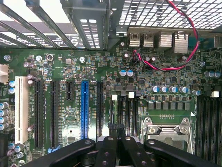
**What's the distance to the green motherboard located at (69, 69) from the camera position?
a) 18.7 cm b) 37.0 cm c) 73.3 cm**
a) 18.7 cm

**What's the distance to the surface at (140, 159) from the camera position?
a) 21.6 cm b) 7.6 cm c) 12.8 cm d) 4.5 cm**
b) 7.6 cm

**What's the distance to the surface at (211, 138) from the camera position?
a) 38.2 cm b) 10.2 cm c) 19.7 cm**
c) 19.7 cm

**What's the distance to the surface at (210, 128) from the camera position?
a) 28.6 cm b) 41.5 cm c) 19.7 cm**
c) 19.7 cm

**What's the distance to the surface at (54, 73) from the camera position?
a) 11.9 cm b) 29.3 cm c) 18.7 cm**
c) 18.7 cm

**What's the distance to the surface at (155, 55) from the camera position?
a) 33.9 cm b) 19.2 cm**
b) 19.2 cm

